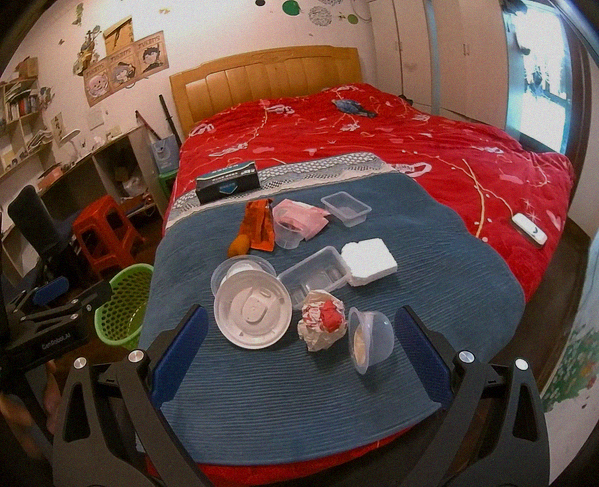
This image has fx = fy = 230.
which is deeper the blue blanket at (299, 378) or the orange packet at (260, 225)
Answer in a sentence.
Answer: The orange packet is more distant.
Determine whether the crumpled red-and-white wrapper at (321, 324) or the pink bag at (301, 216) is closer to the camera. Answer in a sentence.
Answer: It looks like the crumpled red-and-white wrapper is nearer.
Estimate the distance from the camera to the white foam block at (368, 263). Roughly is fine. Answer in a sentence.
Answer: I'd say 11 inches.
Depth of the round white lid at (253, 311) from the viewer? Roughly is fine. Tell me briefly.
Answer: About 11 inches.
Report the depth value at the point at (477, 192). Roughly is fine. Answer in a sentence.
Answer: That's 18 inches.
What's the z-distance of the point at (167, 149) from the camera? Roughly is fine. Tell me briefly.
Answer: Approximately 61 inches.
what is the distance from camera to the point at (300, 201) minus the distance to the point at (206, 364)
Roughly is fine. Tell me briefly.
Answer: 11 inches behind.
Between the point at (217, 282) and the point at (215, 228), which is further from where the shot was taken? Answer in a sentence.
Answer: The point at (215, 228) is further away.
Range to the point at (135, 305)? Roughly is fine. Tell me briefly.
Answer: Maybe 24 inches.
